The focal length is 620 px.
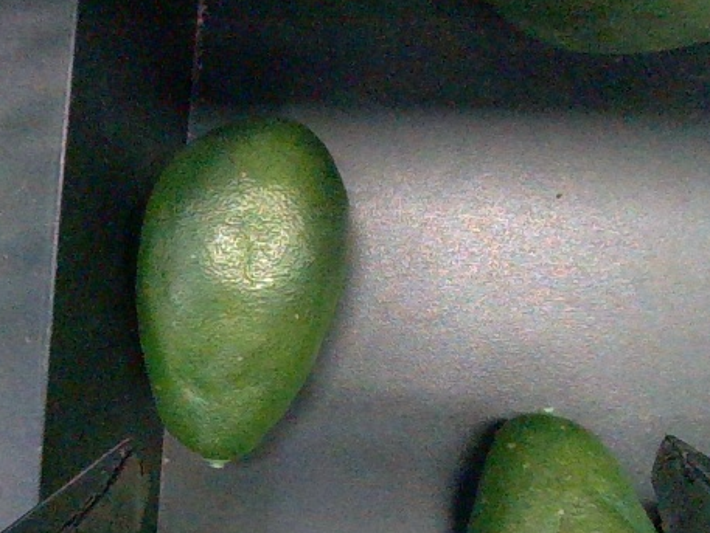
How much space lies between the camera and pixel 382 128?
0.670 feet

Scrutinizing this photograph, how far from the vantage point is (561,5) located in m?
0.168

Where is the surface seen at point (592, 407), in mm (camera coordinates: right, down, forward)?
(72, 43, 187)

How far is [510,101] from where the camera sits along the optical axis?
20.0 cm

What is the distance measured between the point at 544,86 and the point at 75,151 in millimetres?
139

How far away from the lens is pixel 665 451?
0.324 ft

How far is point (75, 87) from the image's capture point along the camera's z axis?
0.143 metres

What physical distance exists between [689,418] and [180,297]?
0.151 meters

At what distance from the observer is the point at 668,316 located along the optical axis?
0.188m

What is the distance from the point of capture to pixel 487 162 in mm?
199

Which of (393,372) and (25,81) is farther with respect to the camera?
(393,372)

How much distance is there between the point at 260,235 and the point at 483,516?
9.2 cm

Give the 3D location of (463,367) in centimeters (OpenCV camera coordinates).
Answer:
(3.4, 3.2, 19.3)

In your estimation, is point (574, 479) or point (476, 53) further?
point (476, 53)

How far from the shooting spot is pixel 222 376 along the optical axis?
15.4 centimetres

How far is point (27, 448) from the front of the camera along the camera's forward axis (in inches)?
5.26

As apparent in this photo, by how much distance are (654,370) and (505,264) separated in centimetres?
5.5

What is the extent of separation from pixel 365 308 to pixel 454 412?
4.3cm

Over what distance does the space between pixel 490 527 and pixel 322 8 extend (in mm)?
168

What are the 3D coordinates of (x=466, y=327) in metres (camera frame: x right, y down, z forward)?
(0.035, 0.019, 0.194)

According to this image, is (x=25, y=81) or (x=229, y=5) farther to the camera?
(x=229, y=5)
